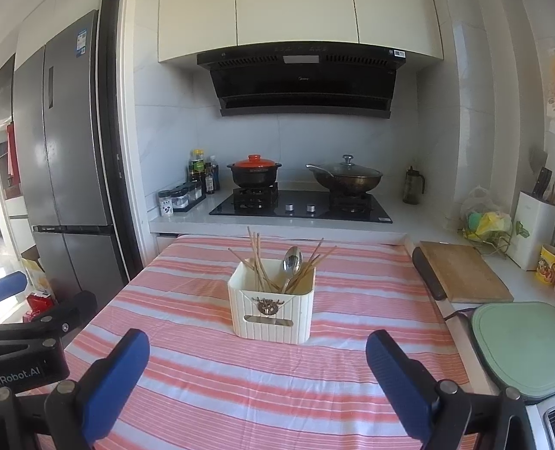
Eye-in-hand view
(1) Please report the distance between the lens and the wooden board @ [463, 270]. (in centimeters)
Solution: 59.4 centimeters
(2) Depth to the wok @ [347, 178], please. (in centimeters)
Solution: 103.0 centimeters
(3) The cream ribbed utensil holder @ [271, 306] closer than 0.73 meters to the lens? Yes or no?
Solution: Yes
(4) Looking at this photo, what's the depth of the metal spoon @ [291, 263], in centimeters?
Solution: 54.7 centimeters
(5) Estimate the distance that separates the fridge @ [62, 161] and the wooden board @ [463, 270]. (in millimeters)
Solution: 1626 millimeters
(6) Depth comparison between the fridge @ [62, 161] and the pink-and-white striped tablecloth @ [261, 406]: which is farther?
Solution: The fridge
